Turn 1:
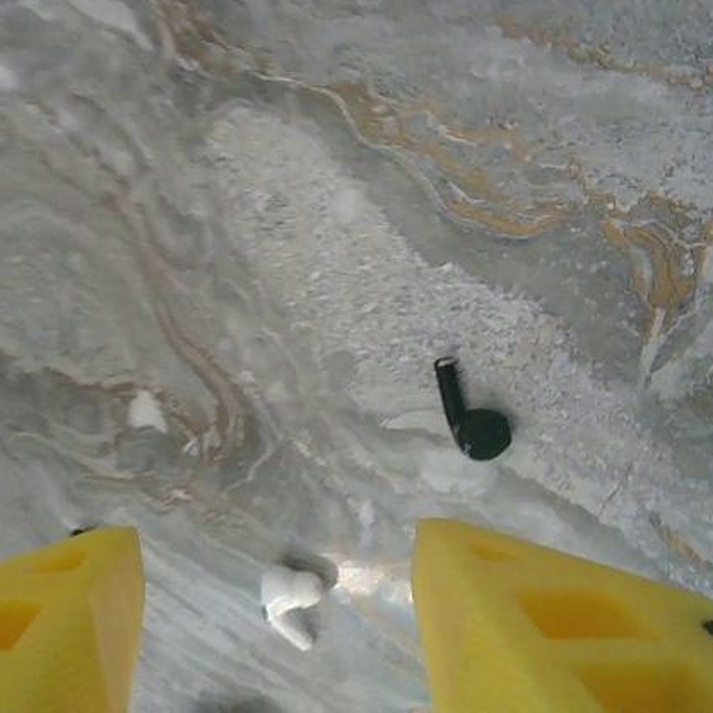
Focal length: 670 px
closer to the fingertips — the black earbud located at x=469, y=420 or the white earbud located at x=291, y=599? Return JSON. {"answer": "black earbud"}
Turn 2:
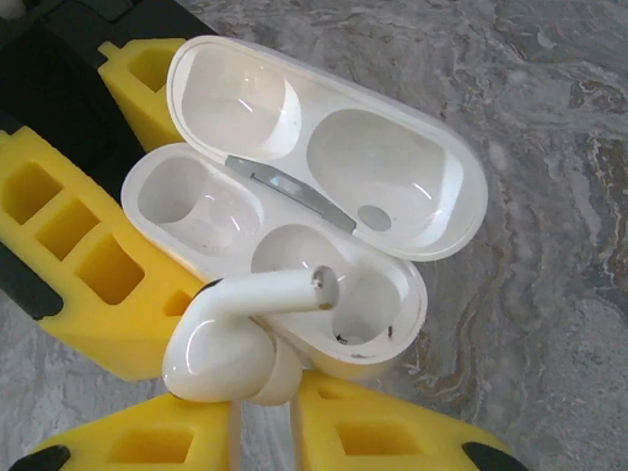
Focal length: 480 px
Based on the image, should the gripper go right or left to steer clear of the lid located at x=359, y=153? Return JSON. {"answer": "left"}
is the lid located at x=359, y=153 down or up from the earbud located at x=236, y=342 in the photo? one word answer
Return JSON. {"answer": "up"}
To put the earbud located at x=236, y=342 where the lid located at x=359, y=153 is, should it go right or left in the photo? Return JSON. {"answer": "right"}
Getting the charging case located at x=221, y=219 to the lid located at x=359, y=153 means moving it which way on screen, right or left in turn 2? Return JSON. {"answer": "right"}
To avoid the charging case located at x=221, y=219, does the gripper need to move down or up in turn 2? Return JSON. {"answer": "down"}
